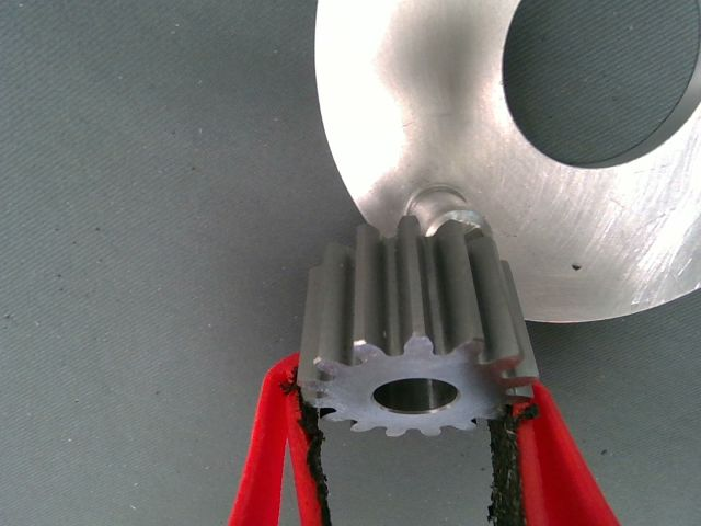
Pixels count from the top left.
* **more remote of pixel (x=159, y=460) and pixel (x=544, y=389):** Pixel (x=159, y=460)
* **est. distance the bare carrier pin located at (x=439, y=205) to the disc located at (x=437, y=100):** 2.4 cm
* **depth reading for the bare carrier pin located at (x=439, y=205):** 10.0 cm
* **pixel (x=544, y=389) / pixel (x=314, y=254) distance:** 6.7 cm
* **farther from viewpoint pixel (x=29, y=327) vs the disc located at (x=437, y=100):** Pixel (x=29, y=327)
* **distance from pixel (x=388, y=99) to pixel (x=29, y=327):** 12.3 cm
* **which farther pixel (x=388, y=99) vs pixel (x=314, y=254):** Pixel (x=314, y=254)
